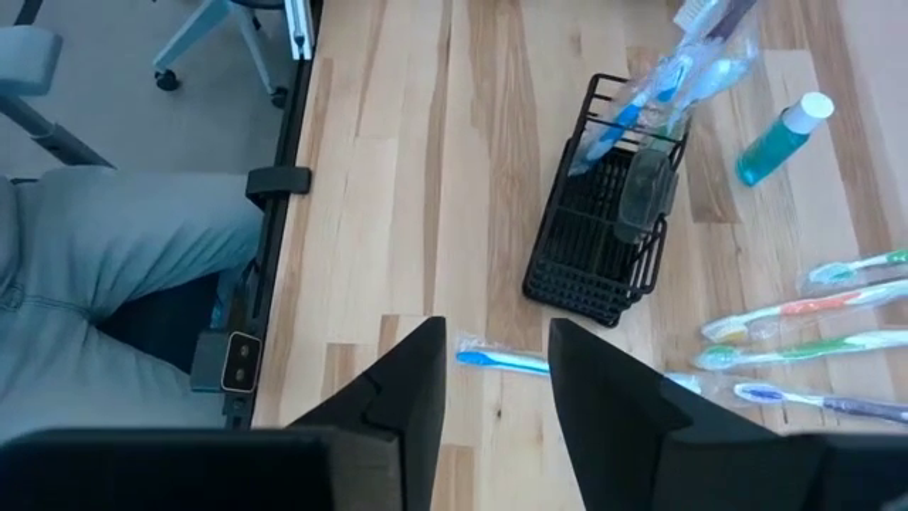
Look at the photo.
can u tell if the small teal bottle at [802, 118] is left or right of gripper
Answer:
To bring the tool in line with the small teal bottle at [802, 118], nudge it right.
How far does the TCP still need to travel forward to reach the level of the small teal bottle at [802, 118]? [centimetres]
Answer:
Ignoring sideways offset, the small teal bottle at [802, 118] is ahead of the fingertips along the gripper's pointing direction by 24.9 centimetres.
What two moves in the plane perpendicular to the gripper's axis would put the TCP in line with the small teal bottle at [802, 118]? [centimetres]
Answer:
To line the gripper up with the small teal bottle at [802, 118] in its own frame, it should move 24.1 centimetres right and 3.4 centimetres up.
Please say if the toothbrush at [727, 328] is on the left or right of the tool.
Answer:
The lateral correction needed for the toothbrush at [727, 328] is to the right.
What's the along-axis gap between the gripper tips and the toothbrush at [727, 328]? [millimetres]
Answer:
The remaining forward travel before the fingers are even with the toothbrush at [727, 328] is 219 millimetres.
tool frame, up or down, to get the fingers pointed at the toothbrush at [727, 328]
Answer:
For pointing at the toothbrush at [727, 328], the required vertical shift in the end effector's frame is down.
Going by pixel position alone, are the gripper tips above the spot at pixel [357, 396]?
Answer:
Yes.
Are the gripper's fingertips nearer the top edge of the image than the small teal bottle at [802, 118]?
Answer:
No.
